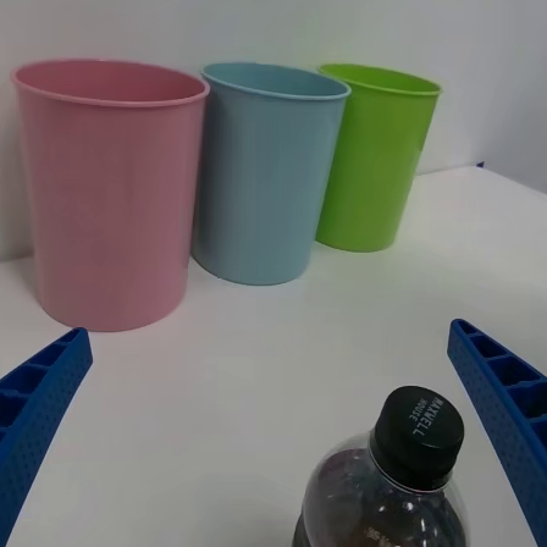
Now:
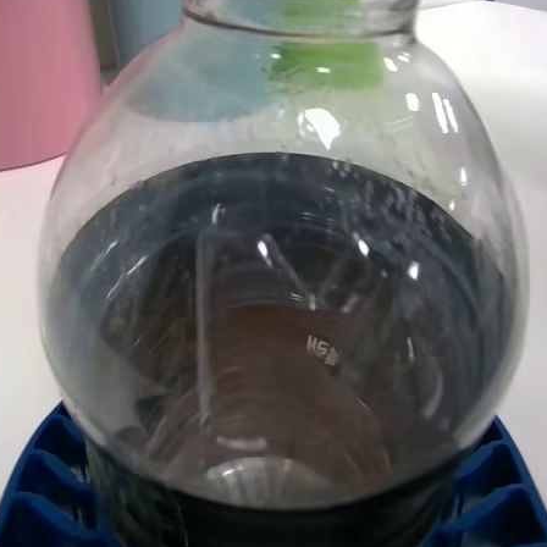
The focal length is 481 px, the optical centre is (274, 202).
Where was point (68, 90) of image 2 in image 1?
[172, 276]
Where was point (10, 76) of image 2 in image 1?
[140, 271]
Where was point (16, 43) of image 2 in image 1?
[150, 251]
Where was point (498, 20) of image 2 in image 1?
[485, 193]
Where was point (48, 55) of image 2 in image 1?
[166, 256]
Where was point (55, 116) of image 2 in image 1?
[160, 294]
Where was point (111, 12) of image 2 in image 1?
[199, 204]
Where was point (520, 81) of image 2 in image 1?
[498, 269]
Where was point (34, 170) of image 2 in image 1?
[139, 332]
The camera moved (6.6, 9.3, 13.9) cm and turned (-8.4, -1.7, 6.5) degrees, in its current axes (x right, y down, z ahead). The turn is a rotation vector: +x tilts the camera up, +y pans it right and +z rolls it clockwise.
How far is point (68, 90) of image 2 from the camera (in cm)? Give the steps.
Match in image 1: (172, 276)
Lens distortion: small
Without the rotation = (172, 276) rotated by (8.4, 1.7, -6.5) degrees = (193, 215)
Parallax in x = 193 - 68 = 125 px
Pixels from centre = 193 - 274 = -81 px
Depth = (focal length * move right - pixels from centre * move ahead) / parallax = (481 * 6.6 - (-81) * 13.9) / 125 = (3174.6 - (-1125.9)) / 125 = 4300.5 / 125 = 34.4 cm
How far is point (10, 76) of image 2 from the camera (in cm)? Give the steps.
Match in image 1: (140, 271)
Lens distortion: small
Without the rotation = (140, 271) rotated by (8.4, 1.7, -6.5) degrees = (161, 213)
Parallax in x = 161 - 10 = 151 px
Pixels from centre = 161 - 274 = -113 px
Depth = (focal length * move right - pixels from centre * move ahead) / parallax = (481 * 6.6 - (-113) * 13.9) / 151 = (3174.6 - (-1570.7)) / 151 = 4745.3 / 151 = 31.4 cm
